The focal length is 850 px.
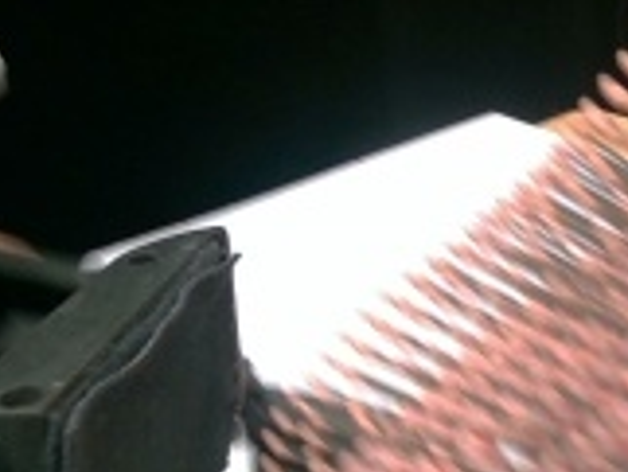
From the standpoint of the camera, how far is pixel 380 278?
447 mm

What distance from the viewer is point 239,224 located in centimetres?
52.6

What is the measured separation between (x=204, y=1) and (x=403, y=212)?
0.800 metres

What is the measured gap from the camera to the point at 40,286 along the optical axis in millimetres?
190

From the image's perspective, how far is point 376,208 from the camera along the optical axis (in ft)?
1.696

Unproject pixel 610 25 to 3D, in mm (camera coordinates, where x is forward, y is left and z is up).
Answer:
(1430, -523, 376)

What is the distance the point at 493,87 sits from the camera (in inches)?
58.61

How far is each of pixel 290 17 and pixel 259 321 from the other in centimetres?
93.1

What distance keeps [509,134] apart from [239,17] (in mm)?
740

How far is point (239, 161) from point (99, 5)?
301 mm

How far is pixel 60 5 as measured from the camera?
1135 mm

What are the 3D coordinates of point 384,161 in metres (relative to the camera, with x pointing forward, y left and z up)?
(0.578, -0.049, 0.050)

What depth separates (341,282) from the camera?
447 mm

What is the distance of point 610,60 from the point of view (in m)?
1.462

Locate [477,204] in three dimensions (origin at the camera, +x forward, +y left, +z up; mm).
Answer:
(504, -99, 19)

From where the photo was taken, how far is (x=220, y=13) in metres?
1.235
